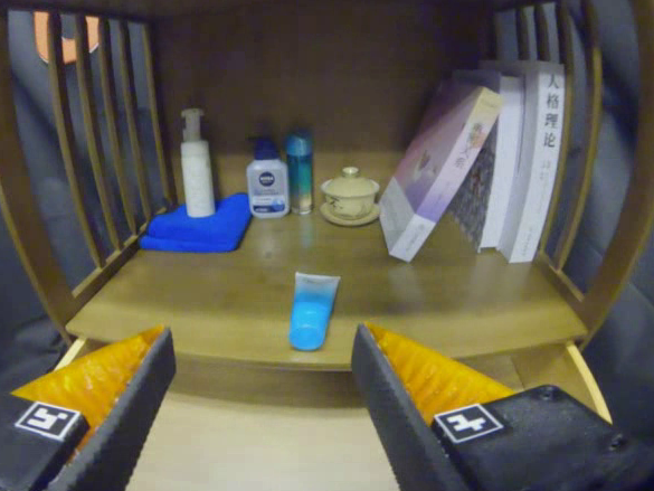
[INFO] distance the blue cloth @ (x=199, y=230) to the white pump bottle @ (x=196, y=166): 0.120 m
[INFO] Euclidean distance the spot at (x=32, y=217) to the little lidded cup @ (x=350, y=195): 0.384 m
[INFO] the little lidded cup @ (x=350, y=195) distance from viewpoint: 0.484 m
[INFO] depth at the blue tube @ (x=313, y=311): 0.305 m
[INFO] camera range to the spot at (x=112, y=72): 0.329 m
